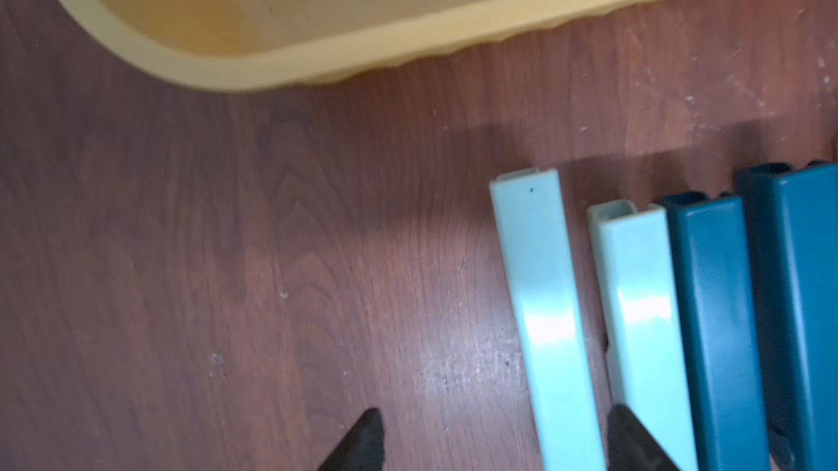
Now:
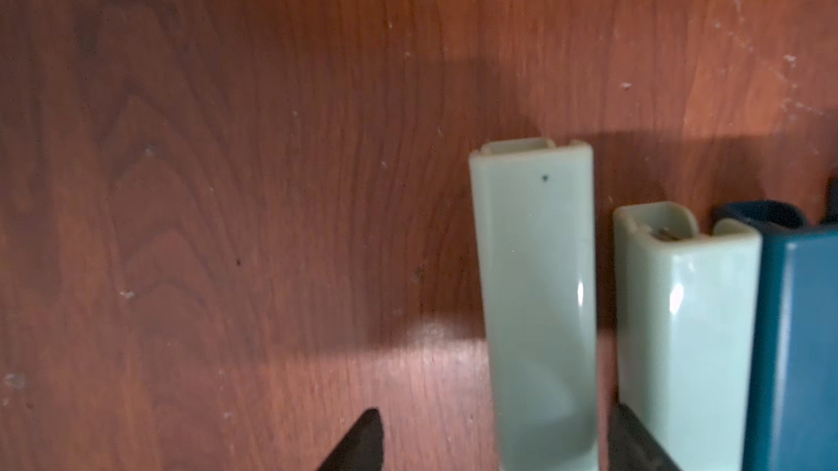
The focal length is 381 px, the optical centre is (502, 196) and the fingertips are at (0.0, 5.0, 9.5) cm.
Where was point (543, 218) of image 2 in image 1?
[534, 215]
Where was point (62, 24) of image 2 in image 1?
[250, 137]
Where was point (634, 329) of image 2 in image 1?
[601, 283]
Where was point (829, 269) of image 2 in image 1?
[715, 227]
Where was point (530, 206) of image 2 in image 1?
[526, 209]
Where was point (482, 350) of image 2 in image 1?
[510, 314]
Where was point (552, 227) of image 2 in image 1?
[540, 220]
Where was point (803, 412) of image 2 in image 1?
[716, 323]
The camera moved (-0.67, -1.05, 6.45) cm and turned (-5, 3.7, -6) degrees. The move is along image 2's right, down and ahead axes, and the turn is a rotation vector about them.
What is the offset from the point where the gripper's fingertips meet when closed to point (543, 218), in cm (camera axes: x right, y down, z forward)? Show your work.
Same point in image 1: (534, 215)
Lens distortion: small
With the camera's turn undone = (534, 215) rotated by (5, -3.7, 6) degrees = (509, 184)
Parallax in x = 509 - 543 = -34 px
Pixels from centre = 509 - 502 = 7 px
Depth = (focal length × move right - pixels from centre × move ahead) / parallax = (381 × (-0.67) - 7 × 6.45) / (-34) = (-255.27 - 45.15) / (-34) = -300.42 / (-34) = 8.8 cm
Right of the camera = (x - centre x) × depth / focal length = (543 - 502) × 8.8 / 381 = 0.9 cm
Down from the camera = (y - centre y) × depth / focal length = (218 - 196) × 8.8 / 381 = 0.5 cm
From the fingertips = (right, down, depth) - fingertips = (0.9, 0.5, 8.8) - (0.0, 5.0, 9.5) = (0.9, -4.5, -0.7) cm
Is that point where the fingertips would close? no
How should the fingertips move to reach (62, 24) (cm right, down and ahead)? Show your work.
Same point in image 1: (250, 137)
Lens distortion: small
With the camera's turn undone = (250, 137) rotated by (5, -3.7, 6) degrees = (217, 69)
Parallax in x = 217 - 62 = 155 px
Pixels from centre = 217 - 502 = -285 px
Depth = (focal length × move right - pixels from centre × move ahead) / parallax = (381 × (-0.67) - (-285) × 6.45) / 155 = (-255.27 - (-1838.25)) / 155 = 1582.98 / 155 = 10.2 cm
Right of the camera ≈ -11.8 cm
Down from the camera ≈ -4.3 cm
From the fingertips = (right, down, depth) - fingertips = (-11.8, -4.3, 10.2) - (0.0, 5.0, 9.5) = (-11.8, -9.3, 0.7) cm
Is that point where the fingertips would close? no
